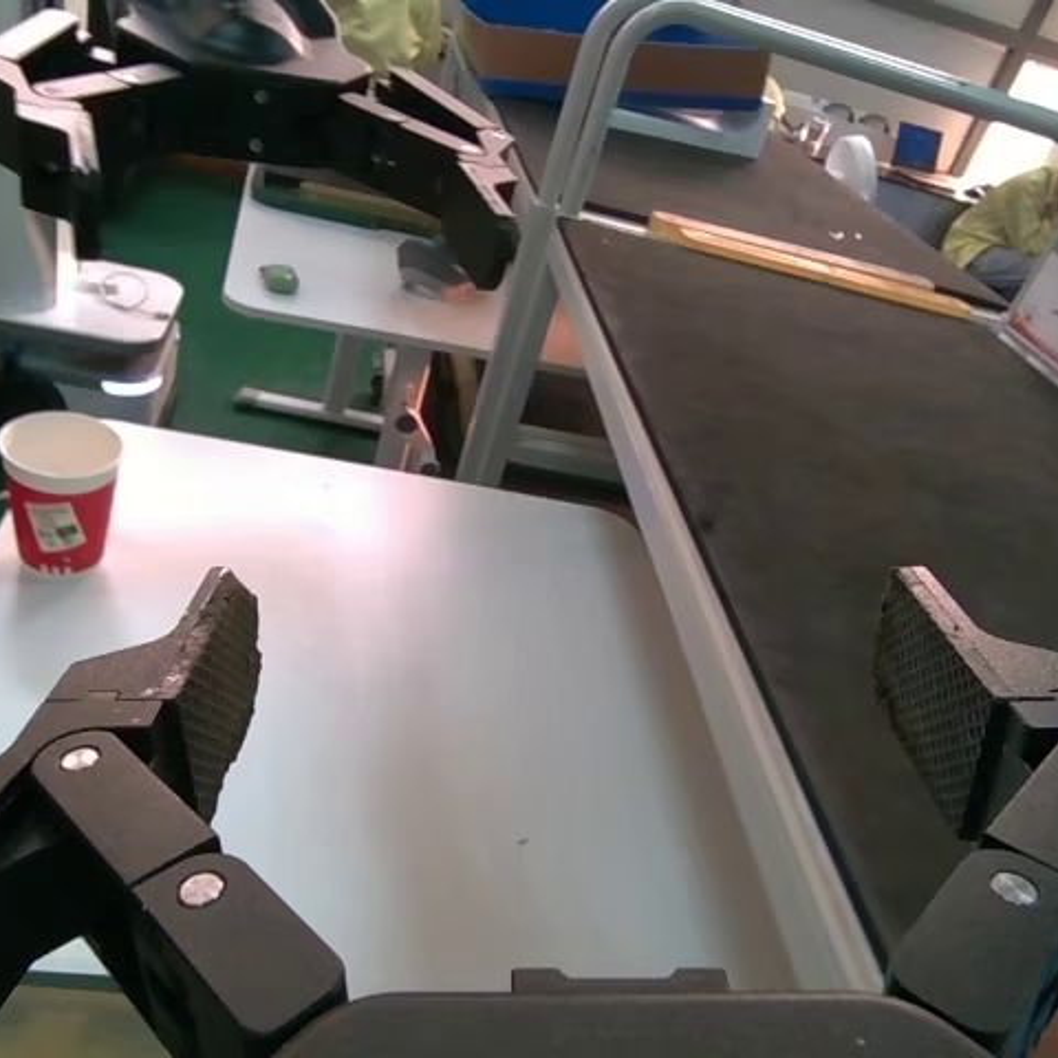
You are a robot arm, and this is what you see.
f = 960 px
Determine the length of the red paper cup. In mm, please. No need to be exact. Tell me briefly. close to 123mm
Could you estimate how far the red paper cup is from the camera (mm)? No need to be exact. Tell me briefly. The red paper cup sits about 659mm away.
